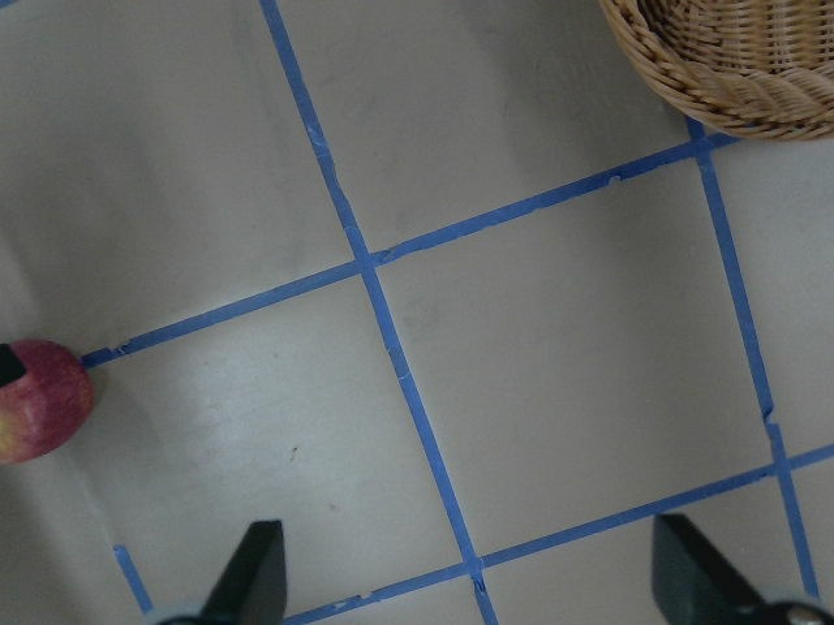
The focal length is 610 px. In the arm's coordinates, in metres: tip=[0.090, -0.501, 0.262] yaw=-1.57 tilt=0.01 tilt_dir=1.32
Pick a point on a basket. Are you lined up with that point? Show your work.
Basket: at (746, 65)
Spot straight below the gripper: (441, 353)
Error right in the image ≈ 0.196 m
Error up in the image ≈ 0.183 m
Image right, in the arm's axes = (cos(yaw), sin(yaw)) = (cos(-1.57), sin(-1.57)) = (0.001, -1.000)
Image up, in the arm's axes = (-sin(yaw), cos(yaw)) = (1.000, 0.001)
Move = error right × image right + error up × image up = 0.196 × (0.001, -1.000) + 0.183 × (1.000, 0.001) = (0.183, -0.196) m
New position = tip + move = (0.090, -0.501) + (0.183, -0.196) = (0.273, -0.697) m
Length of the move = √(0.183² + (-0.196)²) = 0.268 m
Lined up (within 0.02 m)? 0.268 ≥ 0.02, so no
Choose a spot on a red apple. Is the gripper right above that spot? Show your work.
Red apple: at (44, 383)
Spot straight below the gripper: (441, 353)
Error right in the image ≈ -0.248 m
Error up in the image ≈ -0.004 m
Image right, in the arm's axes = (cos(yaw), sin(yaw)) = (cos(-1.57), sin(-1.57)) = (0.001, -1.000)
Image up, in the arm's axes = (-sin(yaw), cos(yaw)) = (1.000, 0.001)
Move = error right × image right + error up × image up = -0.248 × (0.001, -1.000) + (-0.004) × (1.000, 0.001) = (-0.004, 0.248) m
New position = tip + move = (0.090, -0.501) + (-0.004, 0.248) = (0.086, -0.253) m
Length of the move = √((-0.004)² + 0.248²) = 0.248 m
Lined up (within 0.02 m)? 0.248 ≥ 0.02, so no
